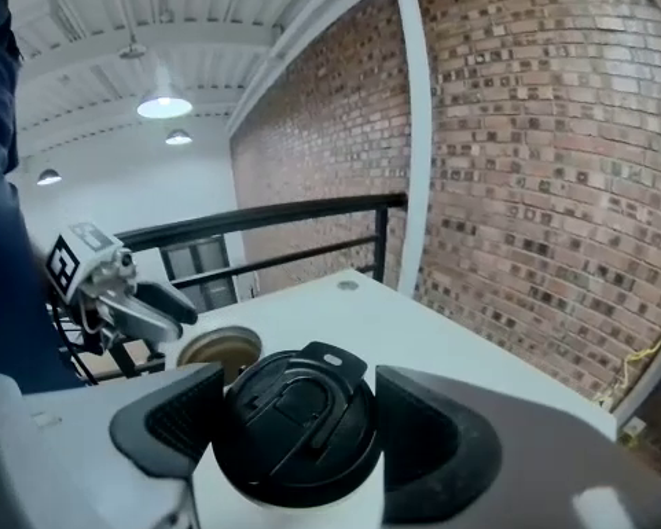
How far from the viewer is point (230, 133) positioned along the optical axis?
365.2 cm

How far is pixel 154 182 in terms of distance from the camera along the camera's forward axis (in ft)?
10.391

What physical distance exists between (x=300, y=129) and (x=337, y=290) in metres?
1.780

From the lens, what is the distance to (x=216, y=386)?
0.272ft

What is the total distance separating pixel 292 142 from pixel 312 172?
49.4 centimetres

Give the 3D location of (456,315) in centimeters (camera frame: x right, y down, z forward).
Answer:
(66.5, 26.2, 100.6)

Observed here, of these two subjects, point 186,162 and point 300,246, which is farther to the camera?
point 186,162

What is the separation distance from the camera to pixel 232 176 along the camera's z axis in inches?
164.96

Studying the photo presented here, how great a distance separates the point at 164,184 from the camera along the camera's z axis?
3.314 meters

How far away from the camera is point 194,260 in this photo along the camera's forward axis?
13.786ft

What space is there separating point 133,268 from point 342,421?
29.4cm

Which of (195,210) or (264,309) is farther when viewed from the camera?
(195,210)

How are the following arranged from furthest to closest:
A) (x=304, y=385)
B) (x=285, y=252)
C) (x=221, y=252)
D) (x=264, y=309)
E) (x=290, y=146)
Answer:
(x=221, y=252)
(x=285, y=252)
(x=290, y=146)
(x=264, y=309)
(x=304, y=385)

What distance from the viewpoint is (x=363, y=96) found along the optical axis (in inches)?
42.82

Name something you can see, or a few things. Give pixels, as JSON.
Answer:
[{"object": "round black lid", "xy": [300, 428]}]

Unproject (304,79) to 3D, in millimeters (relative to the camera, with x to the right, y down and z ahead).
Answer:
(-181, -1619, 1445)

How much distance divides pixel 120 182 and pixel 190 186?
147.8 centimetres

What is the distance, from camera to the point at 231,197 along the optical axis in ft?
14.303
